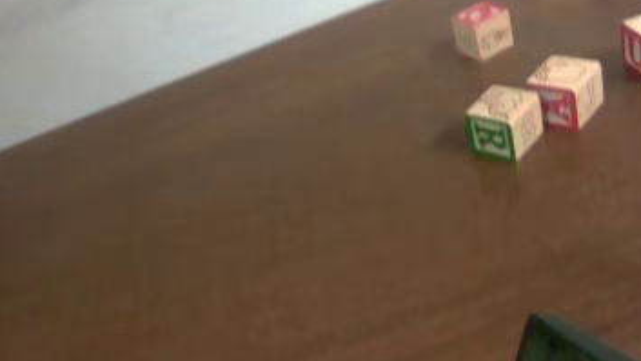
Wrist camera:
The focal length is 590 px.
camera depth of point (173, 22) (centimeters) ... 57
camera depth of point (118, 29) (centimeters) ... 57
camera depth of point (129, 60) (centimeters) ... 59
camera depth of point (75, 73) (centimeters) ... 58
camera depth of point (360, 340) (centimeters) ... 30
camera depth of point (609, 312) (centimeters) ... 28
